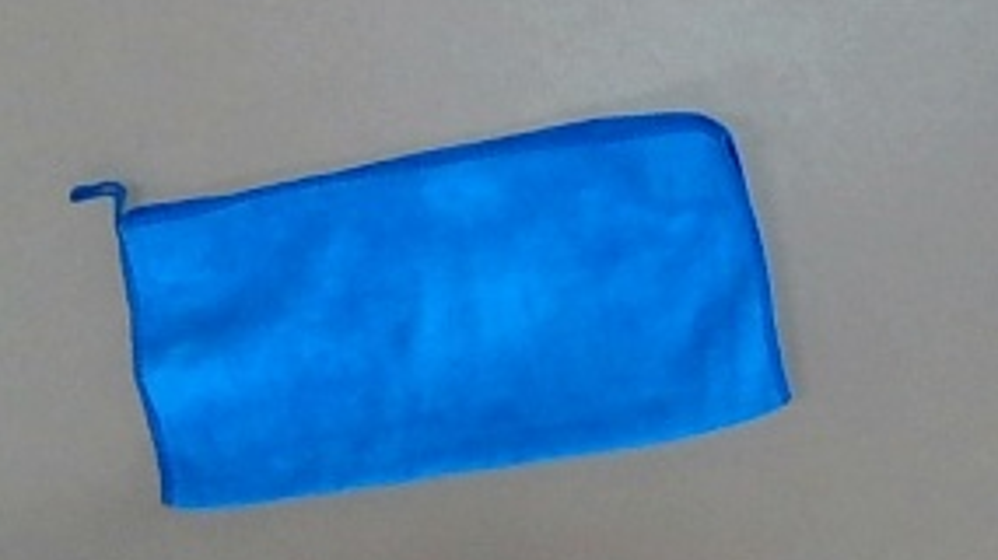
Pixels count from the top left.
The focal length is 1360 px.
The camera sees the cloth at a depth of 24.8 in.
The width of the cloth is 5.8 in.
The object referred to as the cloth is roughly 11.7 in long.
